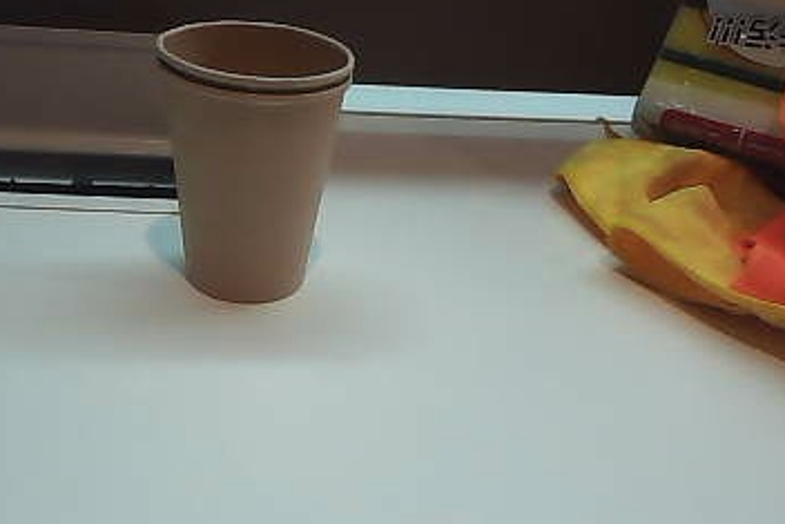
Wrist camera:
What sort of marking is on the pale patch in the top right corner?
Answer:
Bold black lettering
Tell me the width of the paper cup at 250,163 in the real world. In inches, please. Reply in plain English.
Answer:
The breadth of the paper cup at 250,163 is about 2.5in.
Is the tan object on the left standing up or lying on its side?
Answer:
Standing upright
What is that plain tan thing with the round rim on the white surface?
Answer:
A disposable cup
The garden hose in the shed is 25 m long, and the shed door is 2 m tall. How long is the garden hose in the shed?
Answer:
The garden hose is 25 m long.
